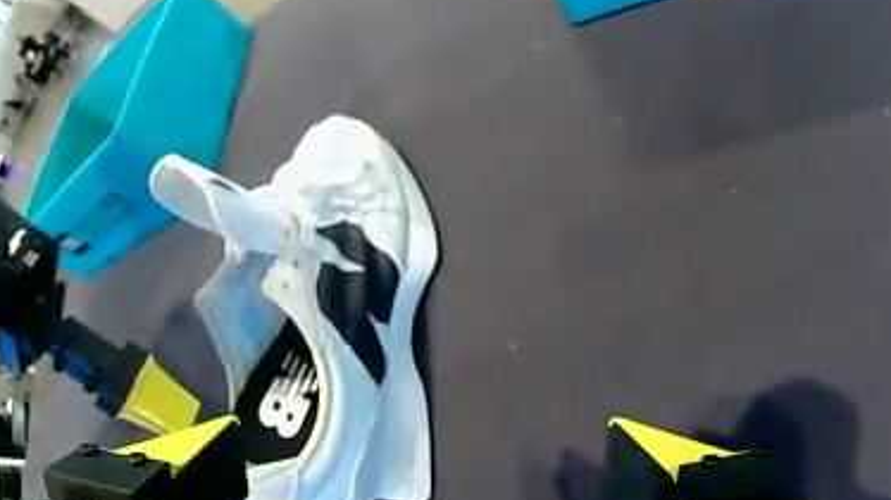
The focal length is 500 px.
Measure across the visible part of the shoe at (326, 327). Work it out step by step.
True size ≈ 12.7 cm
Edges: (222, 358), (421, 299)
Size in pixels = √((421 − 222)² + (358 − 299)²) = 208 px
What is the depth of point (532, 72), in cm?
35.2
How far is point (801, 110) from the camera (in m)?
0.23
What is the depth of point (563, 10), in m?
0.36
